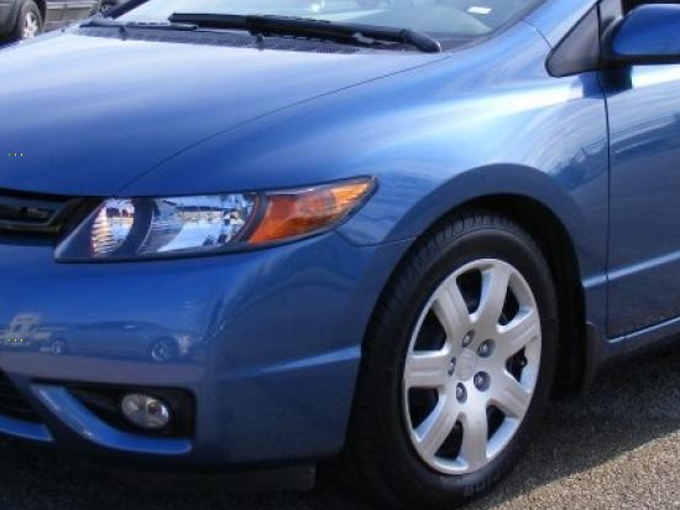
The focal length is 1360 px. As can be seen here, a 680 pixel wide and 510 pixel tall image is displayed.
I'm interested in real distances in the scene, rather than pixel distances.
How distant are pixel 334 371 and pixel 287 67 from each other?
2.80 feet

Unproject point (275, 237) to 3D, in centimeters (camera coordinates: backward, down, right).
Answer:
(-290, -4, -14)

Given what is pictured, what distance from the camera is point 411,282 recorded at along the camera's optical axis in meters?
3.08

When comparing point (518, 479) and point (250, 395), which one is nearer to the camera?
point (250, 395)

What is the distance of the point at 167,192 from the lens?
290 cm

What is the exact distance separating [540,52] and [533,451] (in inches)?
43.6

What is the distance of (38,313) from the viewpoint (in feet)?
9.42

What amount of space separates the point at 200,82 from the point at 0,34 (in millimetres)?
11800

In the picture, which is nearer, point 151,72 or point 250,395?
point 250,395

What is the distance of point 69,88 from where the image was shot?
3454 millimetres

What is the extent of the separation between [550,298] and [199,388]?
3.49ft

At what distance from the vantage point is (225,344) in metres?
2.83

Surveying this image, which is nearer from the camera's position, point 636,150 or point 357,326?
point 357,326

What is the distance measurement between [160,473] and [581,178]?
1.33m

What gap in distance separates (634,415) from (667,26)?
1.21 metres

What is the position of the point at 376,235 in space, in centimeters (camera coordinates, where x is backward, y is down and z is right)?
(-300, -4, 8)

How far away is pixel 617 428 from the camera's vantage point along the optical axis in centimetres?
398

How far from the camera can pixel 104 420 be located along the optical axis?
2.94m

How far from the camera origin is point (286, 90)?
322 centimetres

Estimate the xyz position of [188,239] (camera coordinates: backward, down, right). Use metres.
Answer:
(-2.89, -0.03, -0.32)

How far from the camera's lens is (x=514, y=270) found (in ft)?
11.1
